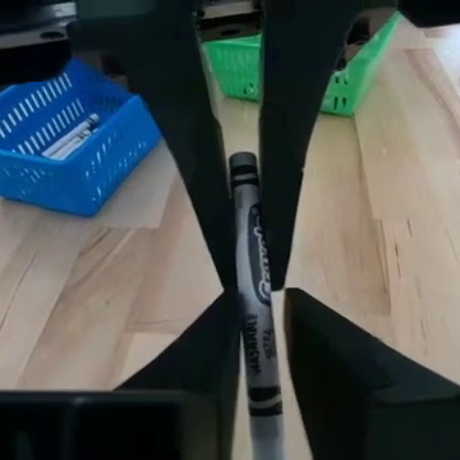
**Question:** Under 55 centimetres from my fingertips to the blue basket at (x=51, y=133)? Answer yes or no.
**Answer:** yes

